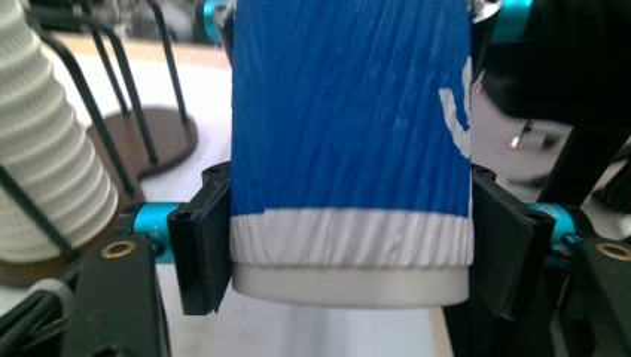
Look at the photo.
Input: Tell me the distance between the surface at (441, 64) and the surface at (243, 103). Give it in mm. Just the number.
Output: 43
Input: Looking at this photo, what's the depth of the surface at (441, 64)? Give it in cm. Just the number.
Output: 7
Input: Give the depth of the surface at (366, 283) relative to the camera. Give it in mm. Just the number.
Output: 69
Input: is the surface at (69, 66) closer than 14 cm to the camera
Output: no
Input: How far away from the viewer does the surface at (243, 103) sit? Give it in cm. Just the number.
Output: 7
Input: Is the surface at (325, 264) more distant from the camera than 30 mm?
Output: yes
